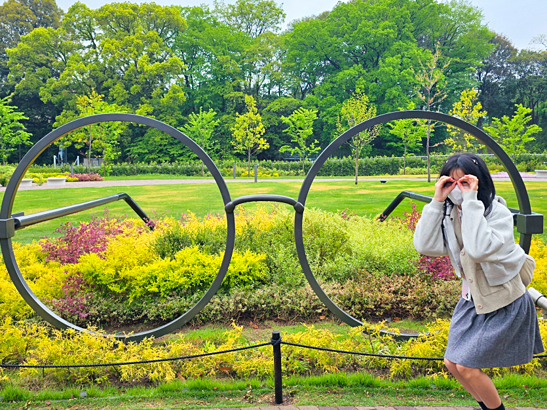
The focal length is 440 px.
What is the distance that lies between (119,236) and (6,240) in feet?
6.13

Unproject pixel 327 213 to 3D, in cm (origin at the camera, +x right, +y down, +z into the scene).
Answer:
(83, 12, 690)

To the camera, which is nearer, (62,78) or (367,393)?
(367,393)

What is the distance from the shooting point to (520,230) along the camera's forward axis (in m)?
3.93

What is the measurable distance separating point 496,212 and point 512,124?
2569 cm

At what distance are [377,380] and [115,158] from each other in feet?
98.4

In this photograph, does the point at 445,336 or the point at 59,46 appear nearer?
the point at 445,336

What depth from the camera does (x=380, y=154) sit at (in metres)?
33.8

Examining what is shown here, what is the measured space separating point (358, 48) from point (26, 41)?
81.2 feet

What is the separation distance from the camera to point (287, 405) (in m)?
3.00

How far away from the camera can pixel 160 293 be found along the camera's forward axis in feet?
16.3

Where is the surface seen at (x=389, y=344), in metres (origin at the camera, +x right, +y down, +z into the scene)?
(0.95, 1.14, 3.71)

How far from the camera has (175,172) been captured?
2564 centimetres

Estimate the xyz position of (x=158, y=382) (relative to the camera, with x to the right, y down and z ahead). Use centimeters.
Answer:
(-87, 133, 334)

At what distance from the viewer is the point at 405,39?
34.8 meters

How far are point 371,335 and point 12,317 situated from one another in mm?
3570

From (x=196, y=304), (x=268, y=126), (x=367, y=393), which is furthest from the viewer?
(x=268, y=126)

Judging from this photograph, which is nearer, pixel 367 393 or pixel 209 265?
pixel 367 393

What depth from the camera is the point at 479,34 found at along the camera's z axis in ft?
118

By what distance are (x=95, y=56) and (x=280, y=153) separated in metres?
15.3

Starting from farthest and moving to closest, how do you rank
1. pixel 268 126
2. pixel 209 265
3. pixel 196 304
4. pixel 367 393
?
pixel 268 126 → pixel 209 265 → pixel 196 304 → pixel 367 393

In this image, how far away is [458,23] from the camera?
36.0 m

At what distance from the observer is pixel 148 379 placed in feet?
11.1
